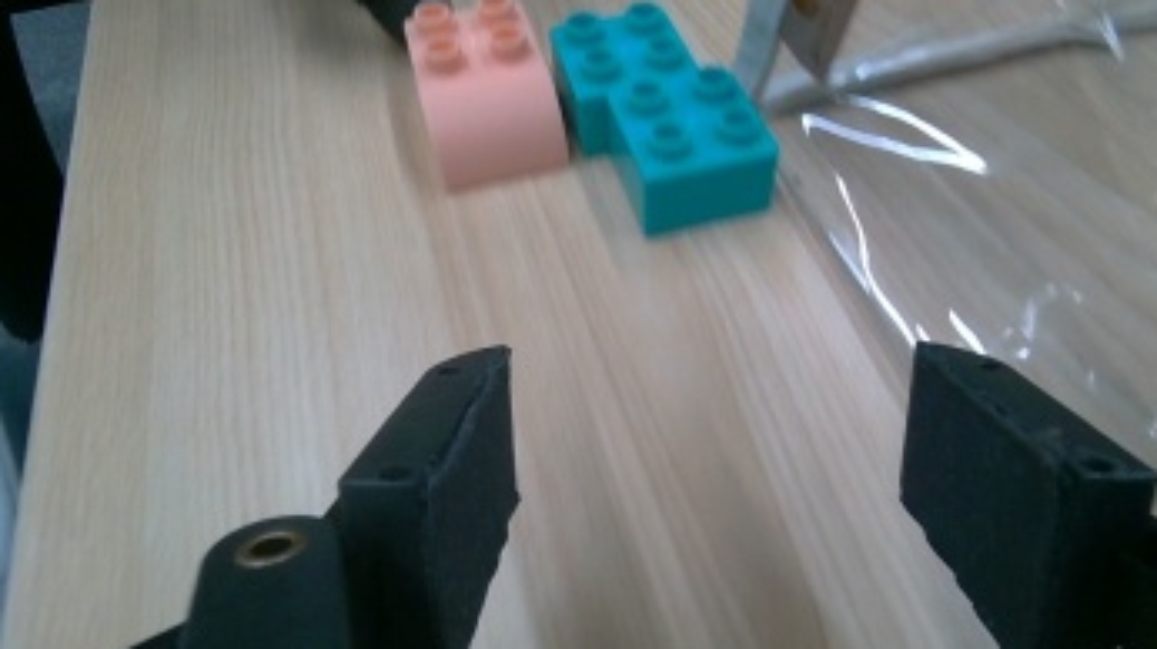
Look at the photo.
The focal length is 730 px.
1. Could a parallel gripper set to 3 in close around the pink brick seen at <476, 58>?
yes
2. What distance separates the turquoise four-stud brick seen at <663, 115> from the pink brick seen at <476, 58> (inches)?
approximately 2 in
